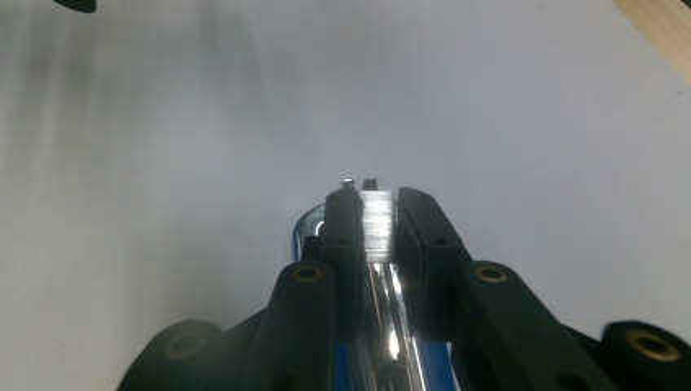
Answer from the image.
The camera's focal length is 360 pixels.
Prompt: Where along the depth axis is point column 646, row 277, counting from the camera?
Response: 16.3 cm.

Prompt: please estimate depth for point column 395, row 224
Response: 10.0 cm.

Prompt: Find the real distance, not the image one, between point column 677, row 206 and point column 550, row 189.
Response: 6.5 cm.

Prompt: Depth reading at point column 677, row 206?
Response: 18.2 cm.

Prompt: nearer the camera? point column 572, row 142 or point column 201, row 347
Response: Point column 201, row 347.

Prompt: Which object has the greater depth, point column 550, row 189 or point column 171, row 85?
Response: Point column 171, row 85.

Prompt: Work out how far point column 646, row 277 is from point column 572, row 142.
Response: 8.0 cm.

